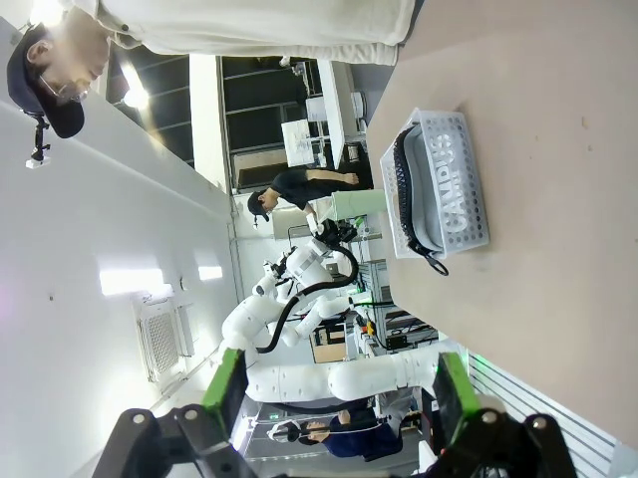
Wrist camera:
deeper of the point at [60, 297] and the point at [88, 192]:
the point at [88, 192]
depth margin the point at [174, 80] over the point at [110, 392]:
8.1 feet
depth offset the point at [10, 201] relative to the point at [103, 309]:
-3.1 feet
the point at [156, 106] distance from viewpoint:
17.1 feet
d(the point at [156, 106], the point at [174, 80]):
1.7 feet
